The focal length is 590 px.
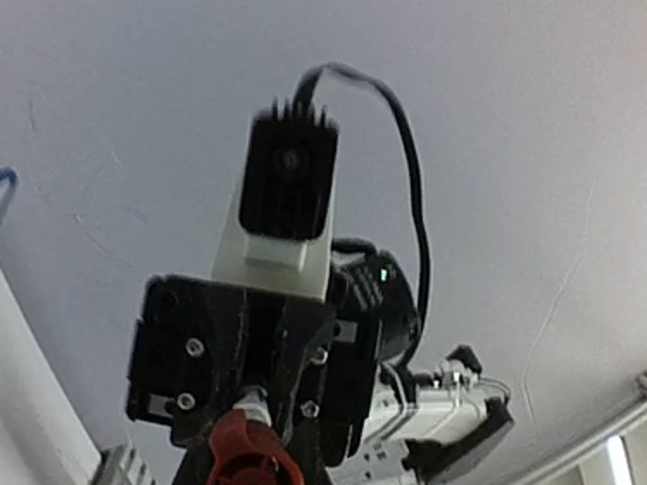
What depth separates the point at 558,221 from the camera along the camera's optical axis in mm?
753

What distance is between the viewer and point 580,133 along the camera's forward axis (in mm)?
739

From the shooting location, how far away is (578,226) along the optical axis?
758 mm

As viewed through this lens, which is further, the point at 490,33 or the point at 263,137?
the point at 490,33

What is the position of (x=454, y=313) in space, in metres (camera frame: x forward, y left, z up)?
(0.755, -0.171, -0.094)

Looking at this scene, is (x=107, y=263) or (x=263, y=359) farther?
(x=107, y=263)

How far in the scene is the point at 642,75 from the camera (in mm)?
738

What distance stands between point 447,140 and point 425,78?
3.24 inches

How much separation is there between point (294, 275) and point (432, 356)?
22.03 inches

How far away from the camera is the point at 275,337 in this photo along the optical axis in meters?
0.218

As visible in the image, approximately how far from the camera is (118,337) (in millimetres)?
703

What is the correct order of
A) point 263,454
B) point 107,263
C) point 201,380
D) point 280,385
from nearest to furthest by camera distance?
point 263,454
point 280,385
point 201,380
point 107,263

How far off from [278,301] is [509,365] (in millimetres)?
635

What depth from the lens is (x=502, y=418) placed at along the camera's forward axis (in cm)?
48.0

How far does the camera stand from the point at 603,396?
2.660ft

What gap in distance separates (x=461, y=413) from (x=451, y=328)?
29.9 cm

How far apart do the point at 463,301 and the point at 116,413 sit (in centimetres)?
47.2

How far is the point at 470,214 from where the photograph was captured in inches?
29.04

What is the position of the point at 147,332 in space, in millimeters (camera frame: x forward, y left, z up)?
(234, 72, -38)

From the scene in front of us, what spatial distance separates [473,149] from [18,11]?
61.1 centimetres

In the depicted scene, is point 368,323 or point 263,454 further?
point 368,323

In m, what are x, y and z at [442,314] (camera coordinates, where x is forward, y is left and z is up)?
(0.751, -0.154, -0.095)

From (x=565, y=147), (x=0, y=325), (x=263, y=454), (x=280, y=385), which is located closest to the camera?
(x=263, y=454)
